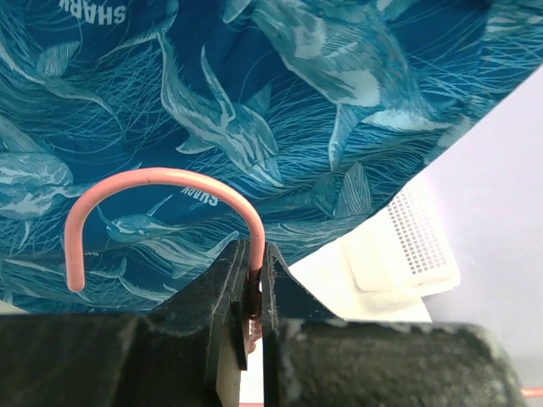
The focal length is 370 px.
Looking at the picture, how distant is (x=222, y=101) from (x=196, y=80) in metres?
0.014

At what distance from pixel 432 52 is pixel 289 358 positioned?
0.447ft

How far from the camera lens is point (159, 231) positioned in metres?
0.189

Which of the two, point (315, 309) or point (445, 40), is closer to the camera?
point (315, 309)

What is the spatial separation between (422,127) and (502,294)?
2.584 feet

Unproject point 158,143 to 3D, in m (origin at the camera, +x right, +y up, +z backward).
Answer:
(-0.058, 0.030, -0.187)

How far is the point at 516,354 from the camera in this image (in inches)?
29.58

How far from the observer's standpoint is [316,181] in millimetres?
180

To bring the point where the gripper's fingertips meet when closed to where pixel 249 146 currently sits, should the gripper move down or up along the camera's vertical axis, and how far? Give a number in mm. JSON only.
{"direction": "up", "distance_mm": 45}

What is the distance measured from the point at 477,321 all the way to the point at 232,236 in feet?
2.596

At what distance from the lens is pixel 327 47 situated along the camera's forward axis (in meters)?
0.138

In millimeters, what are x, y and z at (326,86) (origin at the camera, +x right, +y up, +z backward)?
(22, 48, -151)

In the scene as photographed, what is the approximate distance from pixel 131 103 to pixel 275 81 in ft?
0.249

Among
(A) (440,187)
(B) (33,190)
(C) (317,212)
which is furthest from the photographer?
(A) (440,187)

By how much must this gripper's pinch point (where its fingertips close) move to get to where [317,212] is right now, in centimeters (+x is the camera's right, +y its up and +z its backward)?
(3.0, 1.4, -4.2)

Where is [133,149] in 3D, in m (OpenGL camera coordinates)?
(-0.074, 0.029, -0.196)

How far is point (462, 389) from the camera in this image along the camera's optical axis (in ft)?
0.097

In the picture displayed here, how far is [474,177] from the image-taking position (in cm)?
80.0

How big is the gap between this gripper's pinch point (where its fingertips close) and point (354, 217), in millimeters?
67

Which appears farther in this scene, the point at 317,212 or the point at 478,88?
the point at 317,212

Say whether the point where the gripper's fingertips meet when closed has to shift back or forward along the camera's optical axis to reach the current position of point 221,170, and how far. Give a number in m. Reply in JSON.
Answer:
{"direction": "forward", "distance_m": 0.028}

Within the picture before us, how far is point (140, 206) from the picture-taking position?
7.43 inches

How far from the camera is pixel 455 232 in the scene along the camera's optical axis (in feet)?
2.728

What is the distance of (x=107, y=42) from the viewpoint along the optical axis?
0.153 metres

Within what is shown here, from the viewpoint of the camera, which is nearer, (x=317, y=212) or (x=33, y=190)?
(x=317, y=212)

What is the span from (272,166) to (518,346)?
32.89 inches

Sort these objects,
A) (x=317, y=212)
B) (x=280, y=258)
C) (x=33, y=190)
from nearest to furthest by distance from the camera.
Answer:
(x=280, y=258)
(x=317, y=212)
(x=33, y=190)
